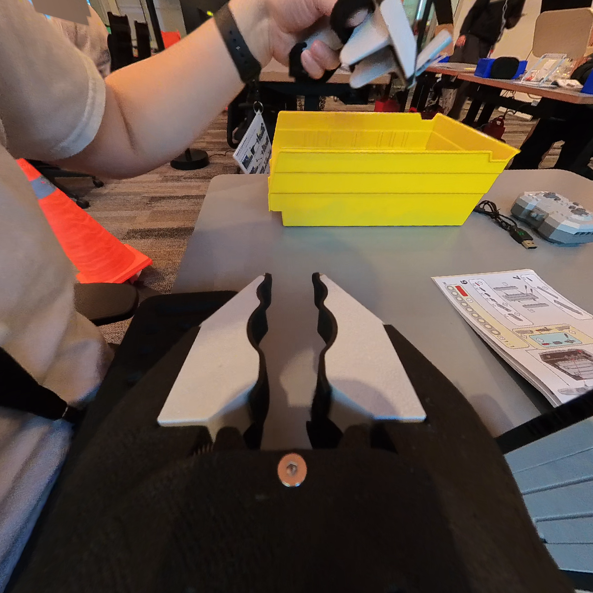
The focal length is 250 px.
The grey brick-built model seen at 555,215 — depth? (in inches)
12.9 inches.
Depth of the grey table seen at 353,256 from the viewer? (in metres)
0.308 metres.
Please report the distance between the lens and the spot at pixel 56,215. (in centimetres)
97.9 centimetres.
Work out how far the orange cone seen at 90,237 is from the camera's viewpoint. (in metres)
1.072 metres.
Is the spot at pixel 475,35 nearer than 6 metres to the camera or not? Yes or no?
Yes.
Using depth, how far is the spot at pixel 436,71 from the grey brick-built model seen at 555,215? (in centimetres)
296.9 centimetres.
